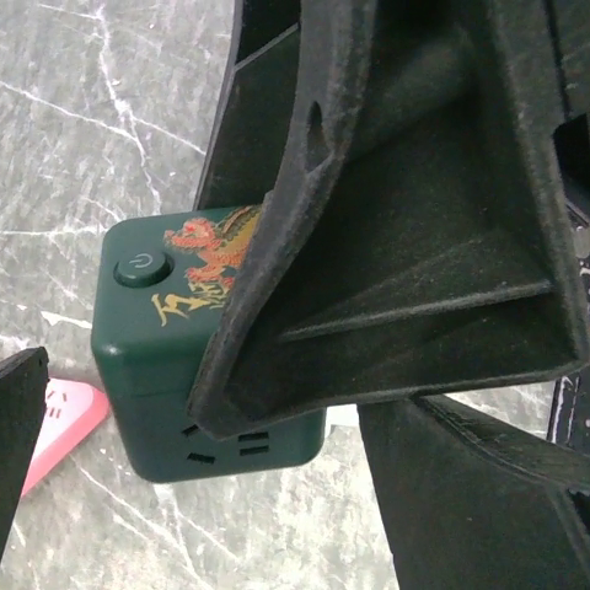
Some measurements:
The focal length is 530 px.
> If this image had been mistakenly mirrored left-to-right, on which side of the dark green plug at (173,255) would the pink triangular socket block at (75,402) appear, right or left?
right
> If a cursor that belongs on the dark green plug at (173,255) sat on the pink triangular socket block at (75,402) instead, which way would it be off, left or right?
left
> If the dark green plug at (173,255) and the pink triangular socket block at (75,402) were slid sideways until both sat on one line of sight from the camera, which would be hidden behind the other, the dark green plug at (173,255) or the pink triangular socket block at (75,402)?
the pink triangular socket block
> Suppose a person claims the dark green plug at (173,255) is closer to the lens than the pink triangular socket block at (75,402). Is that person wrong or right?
right
